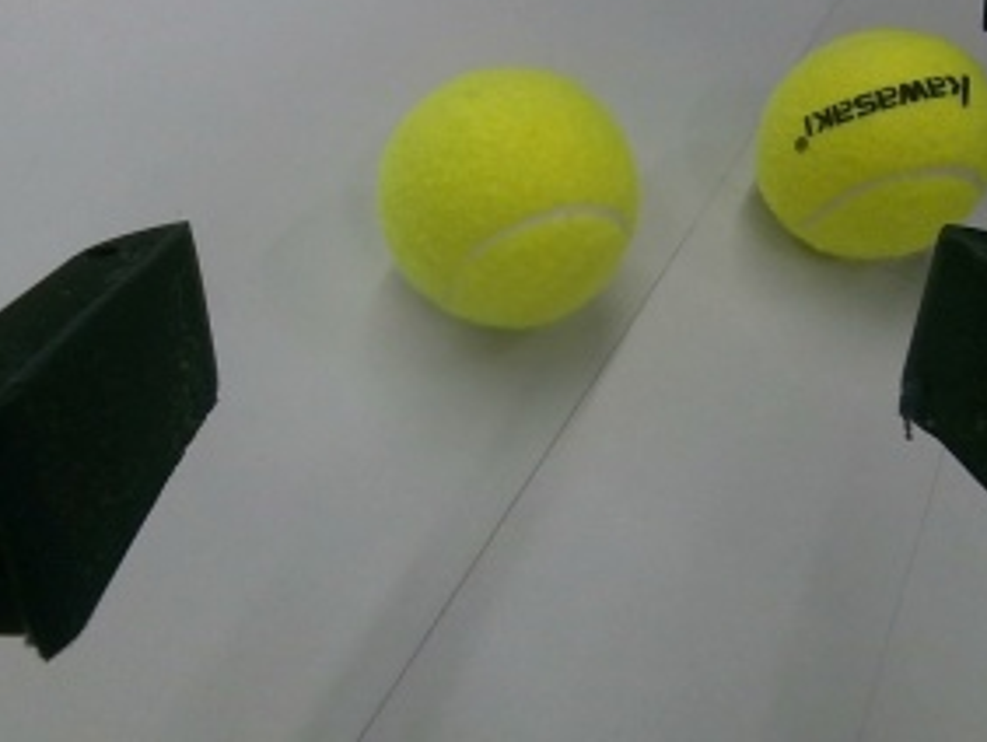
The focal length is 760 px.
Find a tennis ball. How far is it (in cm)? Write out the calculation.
Position in the image: (509, 190)
Edge pixels: (379, 199), (638, 199)
Size in pixels = 638 − 379 = 259 px
Actual size ≈ 6.3 cm
Depth = focal length × actual size ÷ size in pixels = 760 × 6.3 ÷ 259 = 18.5 cm
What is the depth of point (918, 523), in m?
0.197
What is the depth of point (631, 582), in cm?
18.0
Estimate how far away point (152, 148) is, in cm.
23.8
